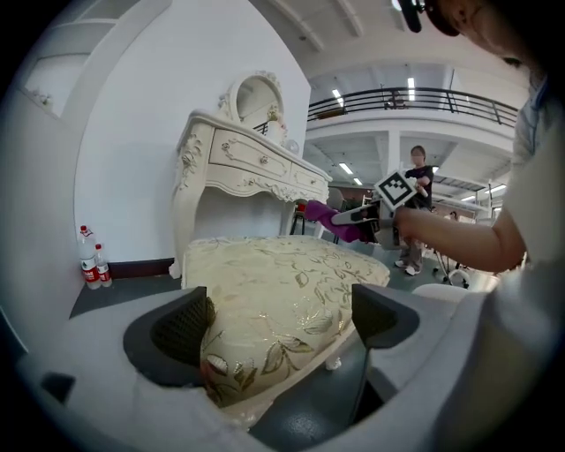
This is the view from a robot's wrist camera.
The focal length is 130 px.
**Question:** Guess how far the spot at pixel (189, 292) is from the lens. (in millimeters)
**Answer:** 83 millimeters

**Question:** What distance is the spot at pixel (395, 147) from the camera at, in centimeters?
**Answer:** 190.2 centimeters

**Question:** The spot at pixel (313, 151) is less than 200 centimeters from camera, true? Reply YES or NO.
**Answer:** NO

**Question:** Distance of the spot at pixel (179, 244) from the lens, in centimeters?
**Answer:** 34.4 centimeters

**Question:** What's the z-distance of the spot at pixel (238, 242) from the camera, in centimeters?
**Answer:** 23.0 centimeters

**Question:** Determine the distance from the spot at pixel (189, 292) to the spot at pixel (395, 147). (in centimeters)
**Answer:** 326.2 centimeters

